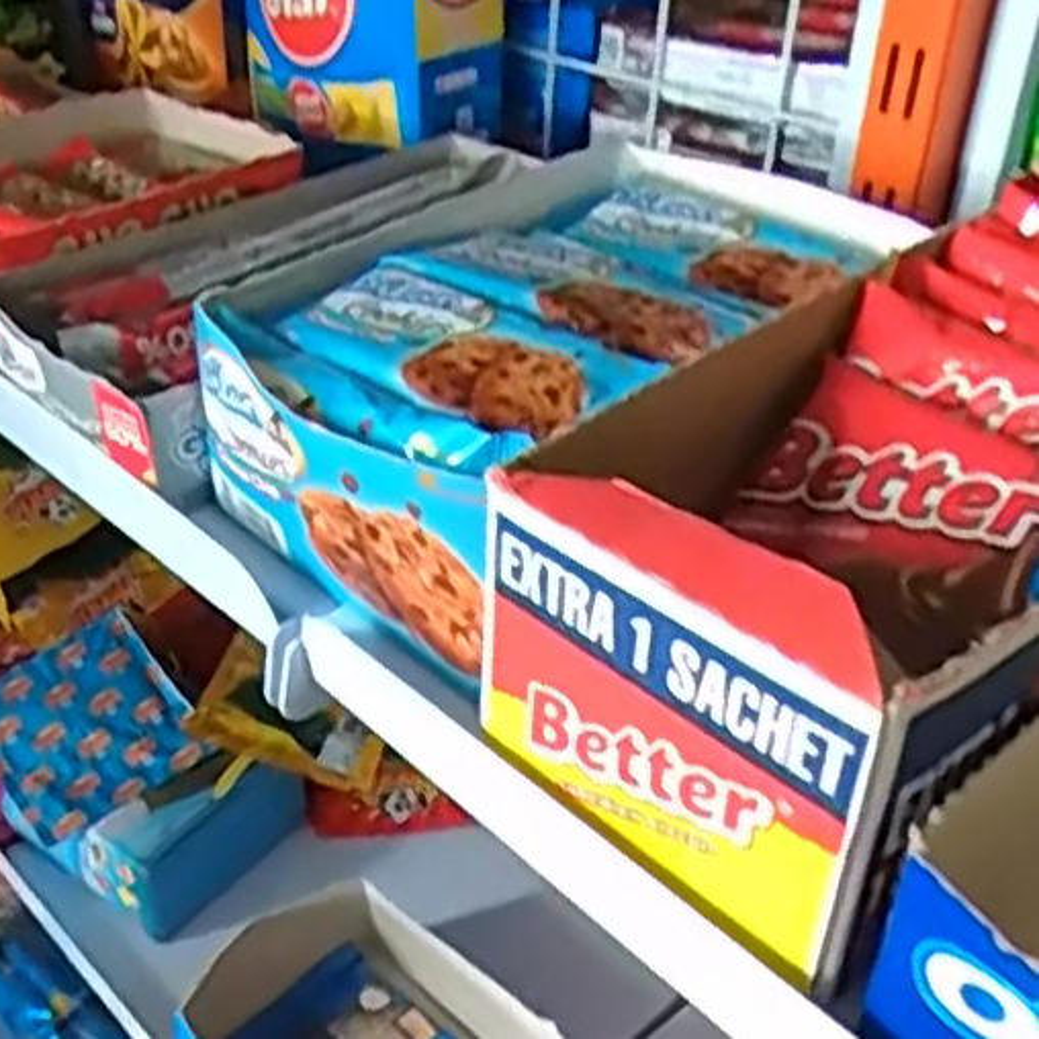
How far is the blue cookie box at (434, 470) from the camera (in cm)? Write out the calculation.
Edges: (714, 194), (334, 601)
Physical span: about 17.3 cm
Span in pixels = sqrt((714 - 334)^2 + (601 - 194)^2) = 557 px
Focal length: about 1300 px
Distance from the camera = focal length * physical span / span in pixels = 1300 * 17.3 / 557 = 40.4 cm
